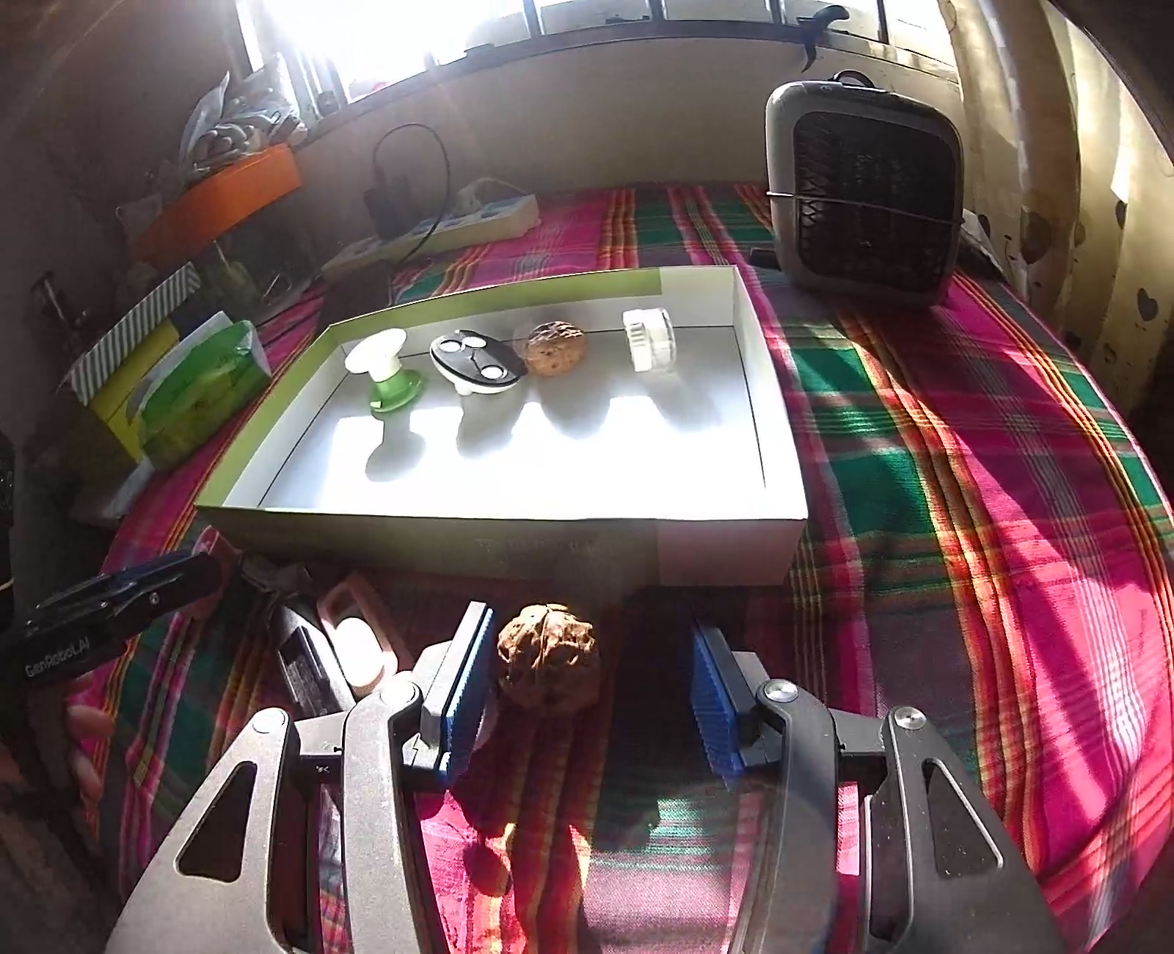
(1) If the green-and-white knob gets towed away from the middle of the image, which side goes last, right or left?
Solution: Right.
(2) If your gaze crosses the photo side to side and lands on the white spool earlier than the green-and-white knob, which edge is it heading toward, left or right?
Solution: Left.
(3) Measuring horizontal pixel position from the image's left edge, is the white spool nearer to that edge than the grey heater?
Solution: Yes.
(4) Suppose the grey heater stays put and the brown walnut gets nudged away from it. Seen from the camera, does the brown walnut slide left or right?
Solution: Left.
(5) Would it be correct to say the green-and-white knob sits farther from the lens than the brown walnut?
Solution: Yes.
